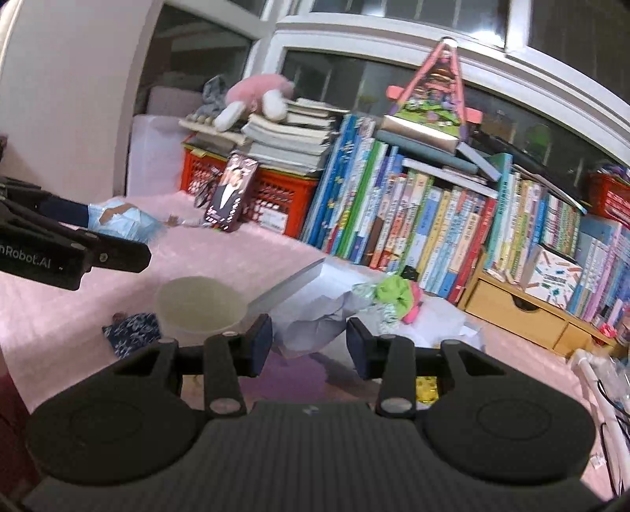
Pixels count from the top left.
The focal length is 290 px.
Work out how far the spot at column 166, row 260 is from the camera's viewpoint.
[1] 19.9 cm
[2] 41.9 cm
[2] 41.9 cm
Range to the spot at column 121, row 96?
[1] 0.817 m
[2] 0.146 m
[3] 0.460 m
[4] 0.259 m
[3] 0.460 m
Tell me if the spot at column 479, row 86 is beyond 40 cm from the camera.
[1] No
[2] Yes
[2] Yes
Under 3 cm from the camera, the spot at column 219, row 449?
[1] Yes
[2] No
[2] No
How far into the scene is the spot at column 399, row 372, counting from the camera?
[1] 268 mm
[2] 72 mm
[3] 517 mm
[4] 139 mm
[2] 72 mm
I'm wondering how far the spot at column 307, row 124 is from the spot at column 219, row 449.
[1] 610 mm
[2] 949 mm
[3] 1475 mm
[1] 610 mm
